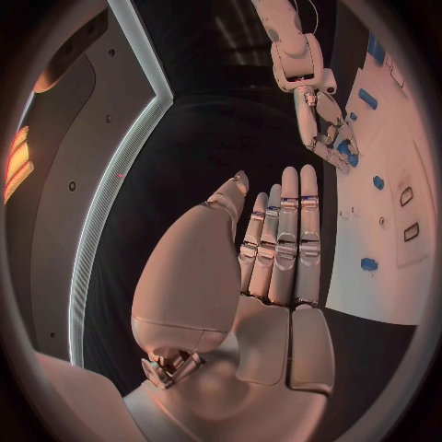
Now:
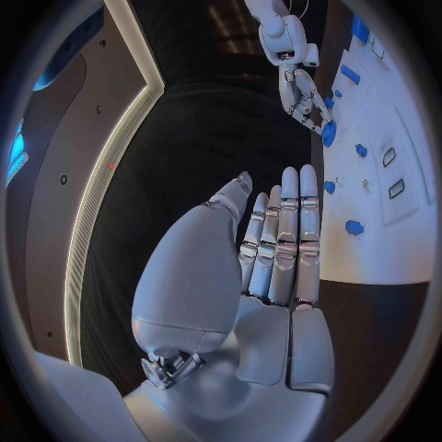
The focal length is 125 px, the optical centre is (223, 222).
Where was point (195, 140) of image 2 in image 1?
[204, 153]
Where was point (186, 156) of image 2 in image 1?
[194, 169]
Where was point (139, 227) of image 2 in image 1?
[146, 239]
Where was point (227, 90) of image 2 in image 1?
[236, 102]
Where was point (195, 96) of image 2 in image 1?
[204, 107]
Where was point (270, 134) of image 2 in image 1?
[279, 148]
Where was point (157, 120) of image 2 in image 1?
[165, 131]
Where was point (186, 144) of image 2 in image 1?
[194, 156]
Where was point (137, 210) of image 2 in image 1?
[145, 221]
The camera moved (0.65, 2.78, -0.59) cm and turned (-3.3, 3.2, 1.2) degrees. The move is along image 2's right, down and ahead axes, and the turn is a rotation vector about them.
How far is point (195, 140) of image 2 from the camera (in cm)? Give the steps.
Match in image 1: (204, 153)
Lens distortion: too large to triangulate
Depth by eye ≈ 74.0 cm
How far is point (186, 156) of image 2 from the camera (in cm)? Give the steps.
Match in image 1: (194, 169)
Lens distortion: too large to triangulate
Depth by eye ≈ 71.7 cm
